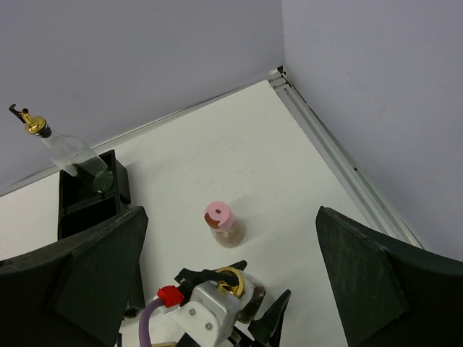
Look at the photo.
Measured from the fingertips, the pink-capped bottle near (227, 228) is three hundred sixty-four millimetres away.
